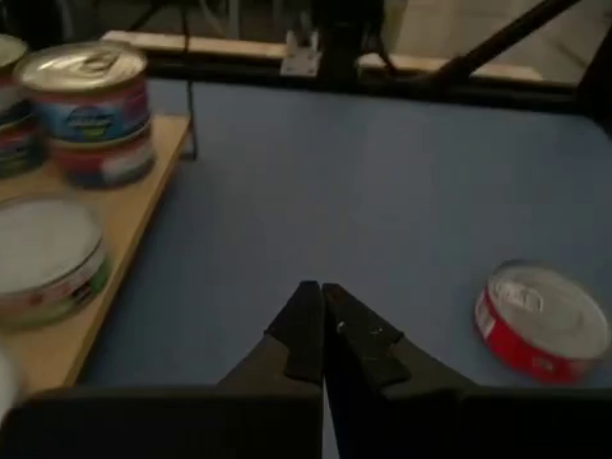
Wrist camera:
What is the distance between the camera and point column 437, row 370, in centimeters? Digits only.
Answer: 6.5
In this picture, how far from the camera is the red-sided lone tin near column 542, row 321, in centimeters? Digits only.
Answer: 28.4
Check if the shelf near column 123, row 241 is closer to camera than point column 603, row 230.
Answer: yes
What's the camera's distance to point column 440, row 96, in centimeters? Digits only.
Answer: 60.0
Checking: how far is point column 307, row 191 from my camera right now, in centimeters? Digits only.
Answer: 41.6
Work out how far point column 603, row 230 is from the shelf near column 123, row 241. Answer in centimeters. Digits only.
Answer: 44.2
